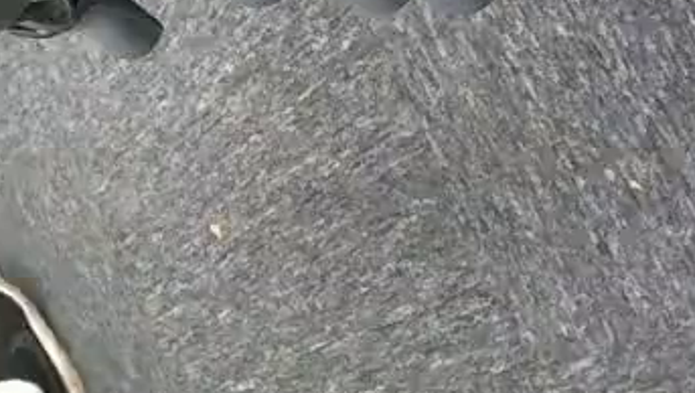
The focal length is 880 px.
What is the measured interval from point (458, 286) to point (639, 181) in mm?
157

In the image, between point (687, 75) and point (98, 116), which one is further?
point (98, 116)

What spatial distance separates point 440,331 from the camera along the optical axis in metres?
0.675

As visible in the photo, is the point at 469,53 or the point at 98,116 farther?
the point at 98,116

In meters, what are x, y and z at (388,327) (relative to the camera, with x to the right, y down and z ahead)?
(0.030, 0.104, 0.706)

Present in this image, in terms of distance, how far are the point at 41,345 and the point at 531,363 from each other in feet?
2.051

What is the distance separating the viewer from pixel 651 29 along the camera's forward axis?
0.535 metres

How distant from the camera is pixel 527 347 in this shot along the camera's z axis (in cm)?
62.9

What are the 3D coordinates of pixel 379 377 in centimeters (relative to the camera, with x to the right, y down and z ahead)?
(2.4, 14.8, 72.0)

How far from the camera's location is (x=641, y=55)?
54.2 centimetres

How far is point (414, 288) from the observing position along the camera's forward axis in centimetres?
68.1

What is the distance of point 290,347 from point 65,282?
1.137 feet

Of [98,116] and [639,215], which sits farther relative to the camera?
[98,116]

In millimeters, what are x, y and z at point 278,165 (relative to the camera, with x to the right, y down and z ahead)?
(-60, -26, 745)

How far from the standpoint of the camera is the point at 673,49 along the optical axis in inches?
20.85

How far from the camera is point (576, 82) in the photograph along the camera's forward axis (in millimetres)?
571

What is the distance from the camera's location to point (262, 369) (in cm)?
80.7

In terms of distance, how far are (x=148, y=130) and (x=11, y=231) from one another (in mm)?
318

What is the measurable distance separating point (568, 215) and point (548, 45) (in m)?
0.110

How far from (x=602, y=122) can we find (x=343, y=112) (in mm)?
205

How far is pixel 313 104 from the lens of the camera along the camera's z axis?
709 millimetres
